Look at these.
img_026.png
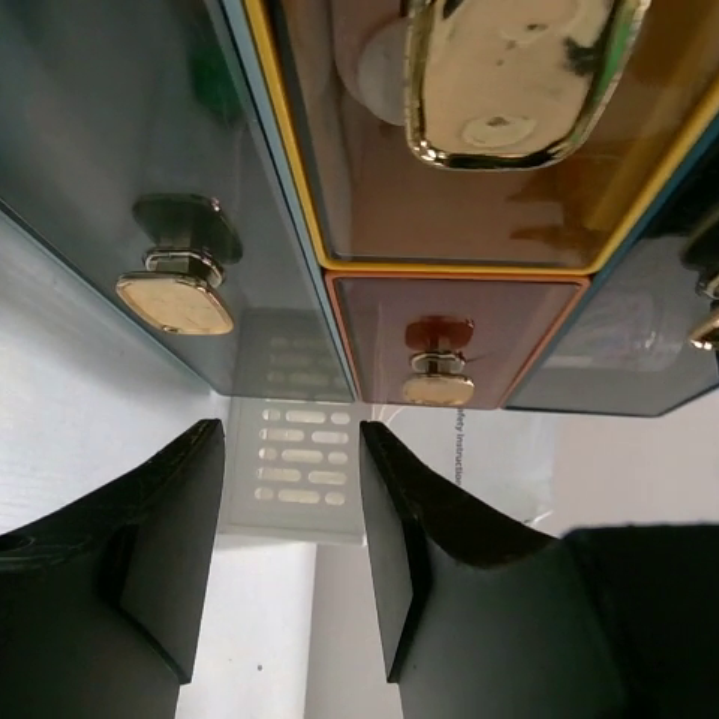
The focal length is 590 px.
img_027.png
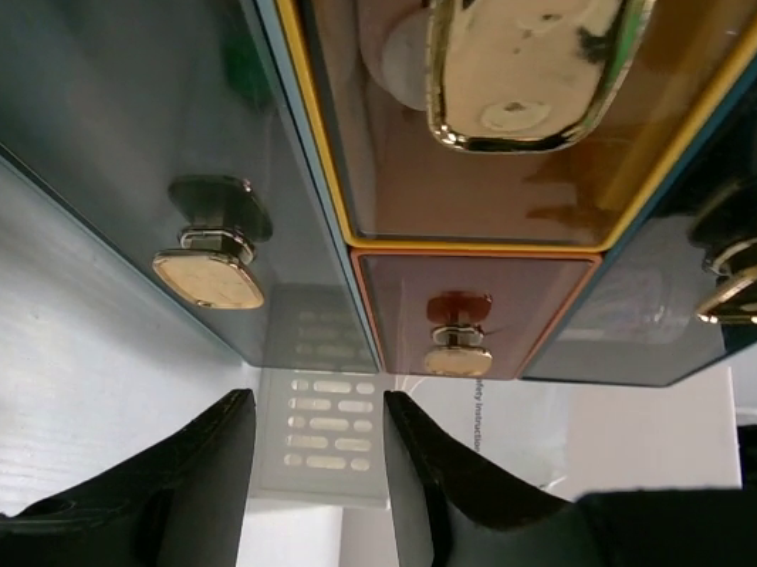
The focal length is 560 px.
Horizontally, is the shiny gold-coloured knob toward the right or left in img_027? right
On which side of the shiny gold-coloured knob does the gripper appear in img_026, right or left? left
